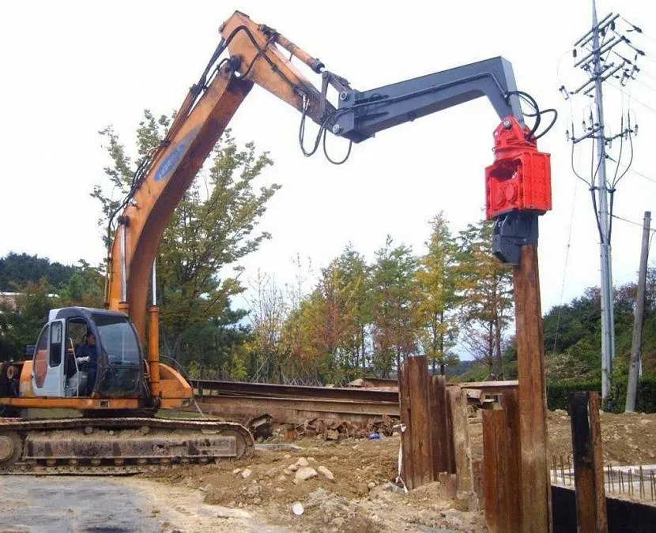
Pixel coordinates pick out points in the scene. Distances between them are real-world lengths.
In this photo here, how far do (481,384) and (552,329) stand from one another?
1041 inches

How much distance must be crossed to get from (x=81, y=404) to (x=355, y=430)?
191 inches

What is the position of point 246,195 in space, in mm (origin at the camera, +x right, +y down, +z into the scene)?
(-2173, -1889, 20250)

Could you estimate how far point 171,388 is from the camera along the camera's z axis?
10.9m

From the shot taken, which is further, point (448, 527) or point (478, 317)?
point (478, 317)

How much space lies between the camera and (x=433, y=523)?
7375 mm

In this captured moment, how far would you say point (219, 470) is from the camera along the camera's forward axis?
363 inches

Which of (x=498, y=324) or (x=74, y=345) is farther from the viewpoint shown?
(x=498, y=324)

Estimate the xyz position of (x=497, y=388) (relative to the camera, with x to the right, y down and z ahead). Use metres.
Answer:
(2.91, 2.09, 13.09)

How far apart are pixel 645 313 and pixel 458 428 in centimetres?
2708

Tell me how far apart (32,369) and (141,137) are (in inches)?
425

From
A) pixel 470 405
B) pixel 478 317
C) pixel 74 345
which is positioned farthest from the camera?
pixel 478 317

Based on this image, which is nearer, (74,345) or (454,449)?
(454,449)

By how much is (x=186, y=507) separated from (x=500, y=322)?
884 inches

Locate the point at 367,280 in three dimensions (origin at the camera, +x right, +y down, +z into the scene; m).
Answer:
(1.73, 0.62, 33.09)

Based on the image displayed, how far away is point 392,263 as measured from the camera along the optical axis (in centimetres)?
3316

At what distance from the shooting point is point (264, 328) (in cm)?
2573

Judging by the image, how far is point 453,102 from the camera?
27.3 ft

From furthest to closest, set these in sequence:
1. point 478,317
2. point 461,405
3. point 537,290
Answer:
point 478,317 → point 461,405 → point 537,290

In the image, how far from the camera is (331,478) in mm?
8234

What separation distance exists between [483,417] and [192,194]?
1356cm

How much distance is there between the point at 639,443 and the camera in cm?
1170

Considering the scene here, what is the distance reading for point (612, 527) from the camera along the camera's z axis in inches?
317
